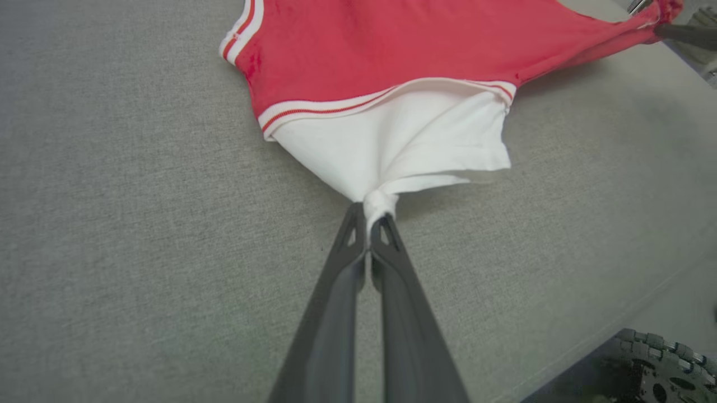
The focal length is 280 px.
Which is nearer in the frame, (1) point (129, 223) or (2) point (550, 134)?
(1) point (129, 223)

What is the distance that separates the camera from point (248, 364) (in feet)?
0.434

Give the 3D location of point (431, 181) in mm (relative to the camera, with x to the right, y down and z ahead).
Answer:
(37, -5, 139)

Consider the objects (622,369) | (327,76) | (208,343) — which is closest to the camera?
(208,343)

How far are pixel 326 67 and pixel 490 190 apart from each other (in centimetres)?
15.3

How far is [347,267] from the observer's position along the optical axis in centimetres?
7.4

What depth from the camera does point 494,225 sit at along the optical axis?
0.189m

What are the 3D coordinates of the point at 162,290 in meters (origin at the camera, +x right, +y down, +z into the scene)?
(-0.099, 0.050, 0.135)

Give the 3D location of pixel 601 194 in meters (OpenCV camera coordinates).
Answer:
(0.204, 0.003, 0.224)

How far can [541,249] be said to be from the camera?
19.1 cm

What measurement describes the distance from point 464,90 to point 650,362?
0.551 m

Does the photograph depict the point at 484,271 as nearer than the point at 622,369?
Yes

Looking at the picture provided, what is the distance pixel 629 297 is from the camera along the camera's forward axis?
0.196 meters

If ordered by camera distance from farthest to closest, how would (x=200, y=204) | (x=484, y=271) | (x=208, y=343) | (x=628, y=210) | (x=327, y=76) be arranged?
(x=628, y=210), (x=327, y=76), (x=484, y=271), (x=200, y=204), (x=208, y=343)

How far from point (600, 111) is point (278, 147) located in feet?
1.028

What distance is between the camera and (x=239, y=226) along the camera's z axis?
0.154 metres

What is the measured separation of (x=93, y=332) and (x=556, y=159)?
32.2 centimetres

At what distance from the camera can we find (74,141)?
0.155 metres

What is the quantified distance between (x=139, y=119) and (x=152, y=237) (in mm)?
80

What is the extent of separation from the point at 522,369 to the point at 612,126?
25.1 cm

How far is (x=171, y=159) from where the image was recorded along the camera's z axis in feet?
0.527

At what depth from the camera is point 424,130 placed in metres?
0.152

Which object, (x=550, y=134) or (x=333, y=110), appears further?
(x=550, y=134)
